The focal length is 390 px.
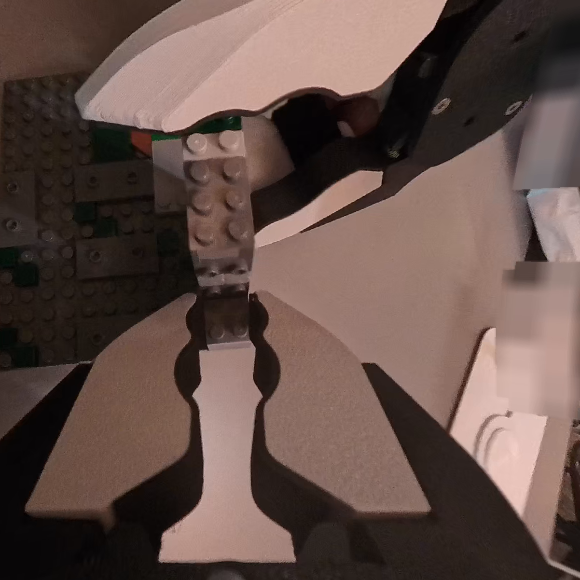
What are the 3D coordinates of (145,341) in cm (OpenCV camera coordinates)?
(-3.9, 1.4, 9.7)

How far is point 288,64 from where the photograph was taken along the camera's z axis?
0.10m

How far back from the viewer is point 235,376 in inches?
9.06

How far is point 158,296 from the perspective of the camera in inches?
5.77

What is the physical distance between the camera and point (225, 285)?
12.1 cm

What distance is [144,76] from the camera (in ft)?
0.29

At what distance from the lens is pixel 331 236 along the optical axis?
295 millimetres

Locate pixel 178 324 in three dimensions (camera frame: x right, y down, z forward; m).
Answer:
(-0.032, 0.010, 0.105)

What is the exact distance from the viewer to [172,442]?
2.73 inches

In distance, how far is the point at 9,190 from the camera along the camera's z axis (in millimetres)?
148

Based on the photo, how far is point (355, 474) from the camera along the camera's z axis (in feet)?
0.23

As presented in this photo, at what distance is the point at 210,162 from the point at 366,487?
0.08 metres

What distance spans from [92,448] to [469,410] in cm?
38.9

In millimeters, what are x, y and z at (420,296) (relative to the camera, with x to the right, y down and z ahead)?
(105, 9, 358)
